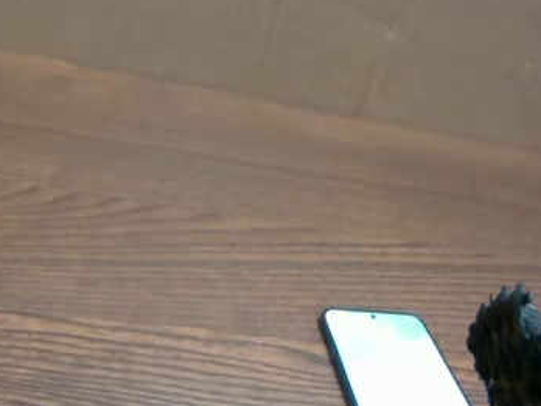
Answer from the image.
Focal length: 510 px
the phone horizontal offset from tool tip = 0.12 meters to the right
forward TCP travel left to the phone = 0.14 meters
